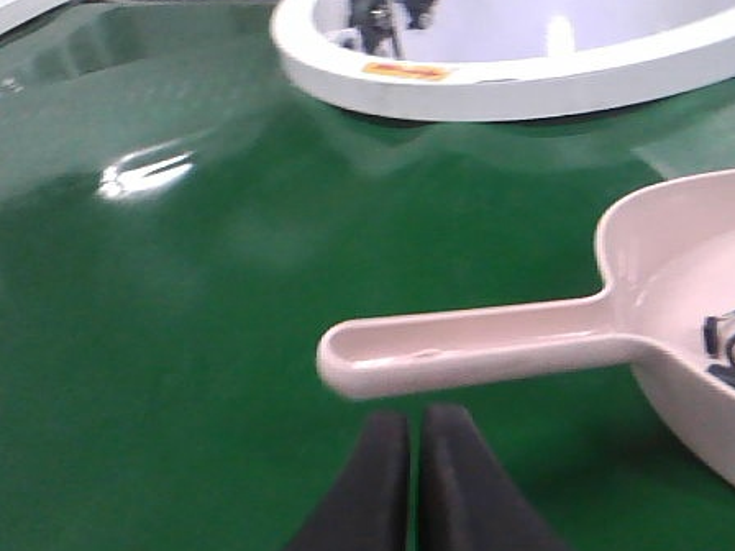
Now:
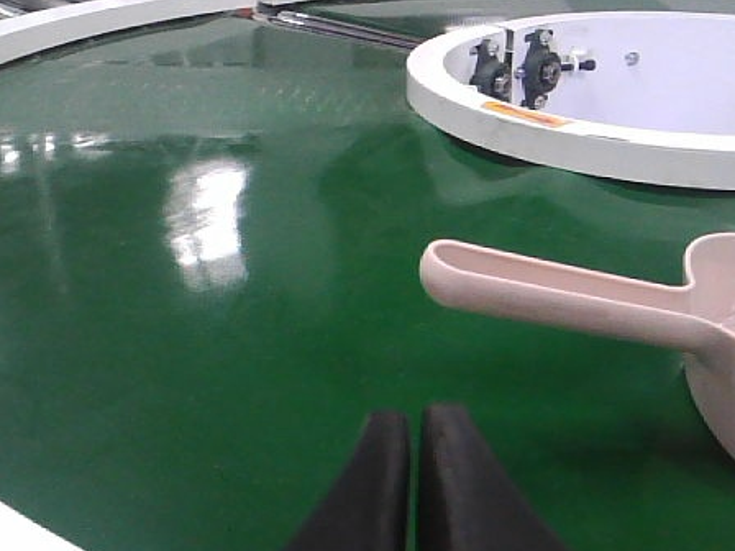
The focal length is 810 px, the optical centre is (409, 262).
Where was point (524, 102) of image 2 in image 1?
[411, 28]
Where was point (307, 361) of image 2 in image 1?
[242, 444]
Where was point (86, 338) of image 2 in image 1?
[4, 479]
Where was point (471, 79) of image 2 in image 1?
[349, 20]
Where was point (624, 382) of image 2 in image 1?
[568, 381]
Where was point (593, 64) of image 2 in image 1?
out of view
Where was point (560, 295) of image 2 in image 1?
[475, 358]
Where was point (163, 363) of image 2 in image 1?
[91, 489]
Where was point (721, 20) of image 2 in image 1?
out of view
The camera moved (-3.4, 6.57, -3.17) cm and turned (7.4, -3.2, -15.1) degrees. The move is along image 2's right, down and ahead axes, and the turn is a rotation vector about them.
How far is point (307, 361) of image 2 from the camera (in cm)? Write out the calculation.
In image 1: (242, 444)
Lens distortion: small
With the camera's turn undone = (242, 444) rotated by (-7.4, 3.2, 15.1) degrees = (227, 508)
Disparity in y = 508 - 361 = 147 px
Pixels from centre = 508 - 262 = 246 px
Depth = (focal length × move down - pixels from centre × move ahead) / disparity = (810 × 6.57 - 246 × (-3.17)) / 147 = (5321.7 - (-779.82)) / 147 = 6101.52 / 147 = 41.5 cm
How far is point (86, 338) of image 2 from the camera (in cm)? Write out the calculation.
In image 1: (4, 479)
Lens distortion: small
With the camera's turn undone = (4, 479) rotated by (-7.4, 3.2, 15.1) degrees = (-10, 476)
Disparity in y = 476 - 338 = 138 px
Pixels from centre = 476 - 262 = 214 px
Depth = (focal length × move down - pixels from centre × move ahead) / disparity = (810 × 6.57 - 214 × (-3.17)) / 138 = (5321.7 - (-678.38)) / 138 = 6000.08 / 138 = 43.5 cm
